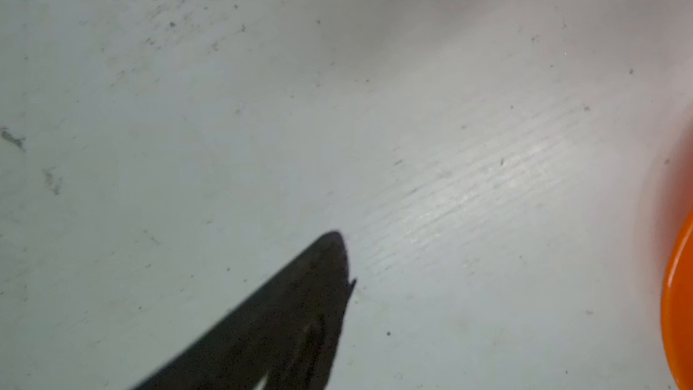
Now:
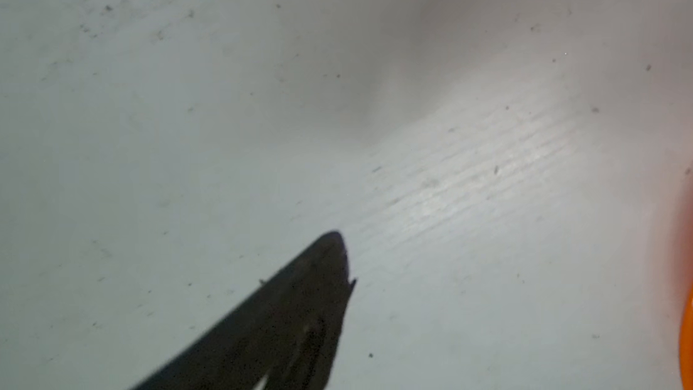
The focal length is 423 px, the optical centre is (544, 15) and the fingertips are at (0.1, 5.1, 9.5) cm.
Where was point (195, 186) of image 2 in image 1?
[237, 179]
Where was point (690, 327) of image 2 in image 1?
[668, 304]
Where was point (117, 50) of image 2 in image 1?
[177, 60]
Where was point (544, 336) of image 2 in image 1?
[544, 313]
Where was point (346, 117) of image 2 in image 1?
[371, 116]
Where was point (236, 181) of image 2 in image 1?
[274, 174]
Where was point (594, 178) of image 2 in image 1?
[587, 169]
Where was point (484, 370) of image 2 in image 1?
[491, 345]
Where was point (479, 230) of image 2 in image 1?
[487, 216]
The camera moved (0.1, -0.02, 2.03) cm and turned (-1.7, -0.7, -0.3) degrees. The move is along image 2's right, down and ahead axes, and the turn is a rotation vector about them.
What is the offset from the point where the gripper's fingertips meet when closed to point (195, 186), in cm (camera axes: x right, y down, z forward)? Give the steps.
Same point in image 1: (237, 179)
Lens distortion: small
Without the rotation = (237, 179) rotated by (1.7, 0.7, 0.3) degrees = (247, 162)
Disparity in x = 247 − 195 = 52 px
Pixels from centre = 247 − 544 = -297 px
Depth = (focal length × move right − pixels from centre × move ahead) / disparity = (423 × 0.1 − (-297) × 2.03) / 52 = (42.3 − (-602.91)) / 52 = 645.21 / 52 = 12.4 cm
Right of the camera ≈ -10.3 cm
Down from the camera ≈ 4.7 cm
From the fingertips = (right, down, depth) − fingertips = (-10.3, 4.7, 12.4) − (0.1, 5.1, 9.5) = (-10.4, -0.4, 2.9) cm
Between the fingers? no
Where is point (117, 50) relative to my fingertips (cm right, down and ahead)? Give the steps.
Same point in image 1: (177, 60)
Lens distortion: small
Without the rotation = (177, 60) rotated by (1.7, 0.7, 0.3) degrees = (187, 45)
Disparity in x = 187 − 117 = 70 px
Pixels from centre = 187 − 544 = -357 px
Depth = (focal length × move right − pixels from centre × move ahead) / disparity = (423 × 0.1 − (-357) × 2.03) / 70 = (42.3 − (-724.71)) / 70 = 767.01 / 70 = 11.0 cm
Right of the camera = (x − centre x) × depth / focal length = (117 − 544) × 11.0 / 423 = -11.1 cm
Down from the camera = (y − centre y) × depth / focal length = (50 − 15) × 11.0 / 423 = 0.9 cm
From the fingertips = (right, down, depth) − fingertips = (-11.1, 0.9, 11.0) − (0.1, 5.1, 9.5) = (-11.2, -4.2, 1.5) cm
Between the fingers? no
